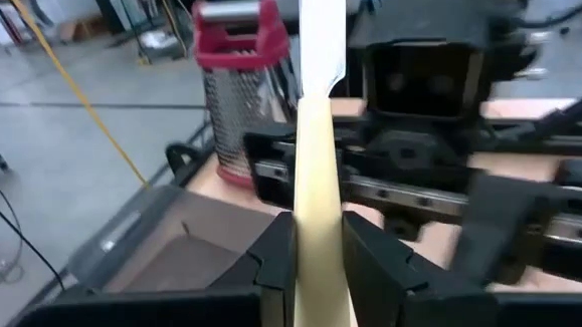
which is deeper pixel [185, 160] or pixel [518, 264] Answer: Pixel [185, 160]
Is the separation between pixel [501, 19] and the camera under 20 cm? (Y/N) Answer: Y
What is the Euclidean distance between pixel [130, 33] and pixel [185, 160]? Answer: Roughly 574.2 cm
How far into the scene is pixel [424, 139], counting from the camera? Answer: Roughly 15.8 cm
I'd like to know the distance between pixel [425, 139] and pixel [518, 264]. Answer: Roughly 6.6 cm
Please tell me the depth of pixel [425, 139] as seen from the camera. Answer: Roughly 15.8 cm
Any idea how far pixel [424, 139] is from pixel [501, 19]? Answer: Roughly 5.8 cm
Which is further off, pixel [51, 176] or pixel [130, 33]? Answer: Pixel [130, 33]
